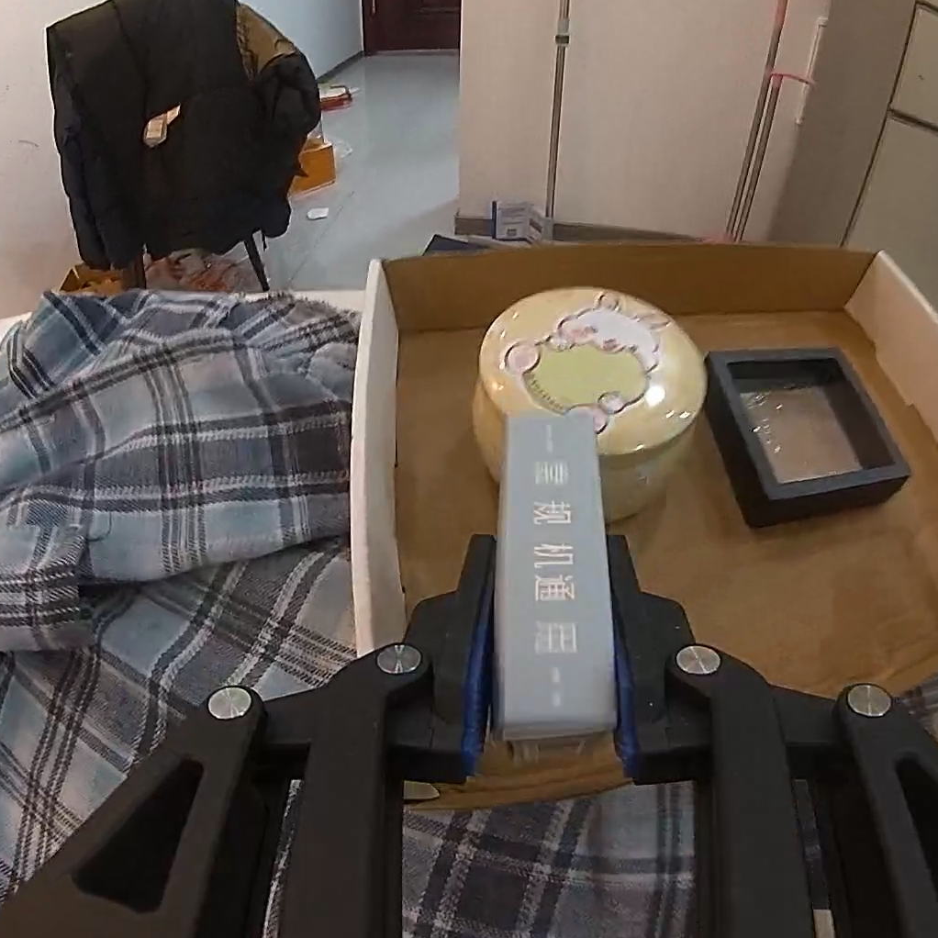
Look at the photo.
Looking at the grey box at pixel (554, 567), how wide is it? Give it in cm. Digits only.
1.8
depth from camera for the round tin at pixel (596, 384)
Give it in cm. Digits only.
15.9
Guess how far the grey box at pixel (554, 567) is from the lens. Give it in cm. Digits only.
9.0
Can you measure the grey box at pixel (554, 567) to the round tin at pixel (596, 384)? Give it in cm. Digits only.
7.8
